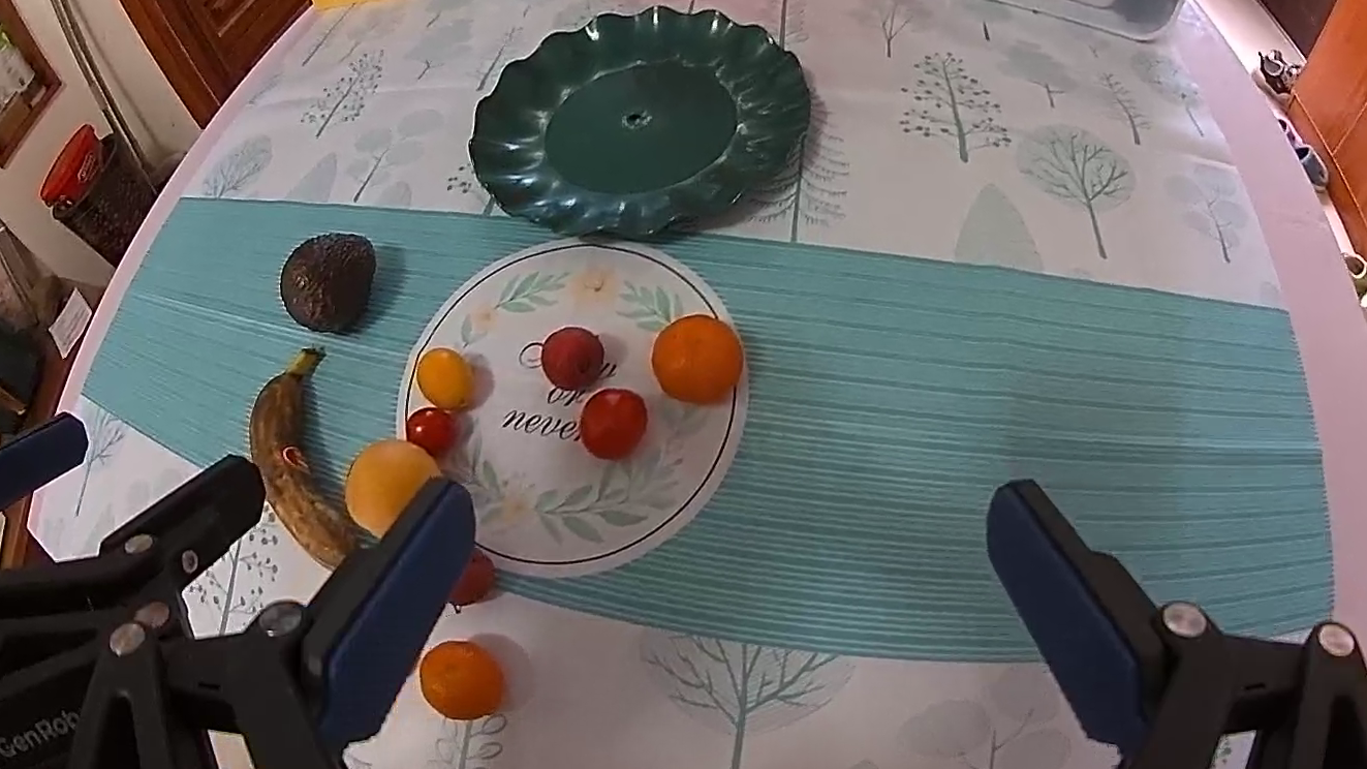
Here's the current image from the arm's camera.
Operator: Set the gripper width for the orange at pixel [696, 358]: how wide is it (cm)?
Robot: 4.6
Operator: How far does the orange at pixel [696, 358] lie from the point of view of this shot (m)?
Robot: 0.307
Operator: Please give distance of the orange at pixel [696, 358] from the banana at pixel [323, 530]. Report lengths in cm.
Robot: 22.3
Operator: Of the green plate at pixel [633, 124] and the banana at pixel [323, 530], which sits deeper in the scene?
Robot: green plate
